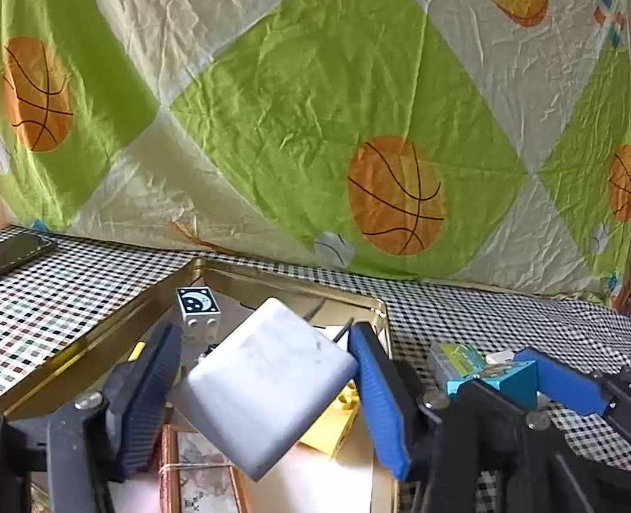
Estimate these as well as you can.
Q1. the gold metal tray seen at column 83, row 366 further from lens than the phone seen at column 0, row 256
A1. no

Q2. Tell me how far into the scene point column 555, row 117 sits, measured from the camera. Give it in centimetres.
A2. 48.3 centimetres from the camera.

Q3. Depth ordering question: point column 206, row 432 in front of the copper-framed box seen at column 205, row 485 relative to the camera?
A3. yes

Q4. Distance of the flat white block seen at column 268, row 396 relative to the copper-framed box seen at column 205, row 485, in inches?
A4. They're about 3.9 inches apart.

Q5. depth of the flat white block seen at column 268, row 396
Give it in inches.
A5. The camera is 3.8 inches from the flat white block seen at column 268, row 396.

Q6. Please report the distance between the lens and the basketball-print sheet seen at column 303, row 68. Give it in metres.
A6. Roughly 0.402 metres from the viewpoint.

